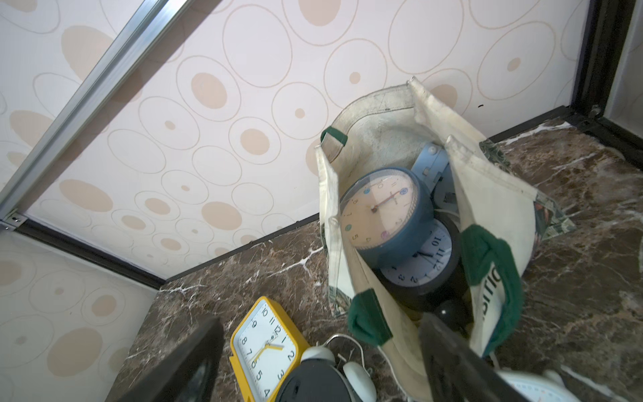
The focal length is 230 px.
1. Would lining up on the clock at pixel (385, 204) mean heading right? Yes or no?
yes
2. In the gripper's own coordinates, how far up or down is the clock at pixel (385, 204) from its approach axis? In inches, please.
1.6in down
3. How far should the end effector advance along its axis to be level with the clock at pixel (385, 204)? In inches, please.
7.2in
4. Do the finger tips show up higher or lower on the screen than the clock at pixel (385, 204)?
lower
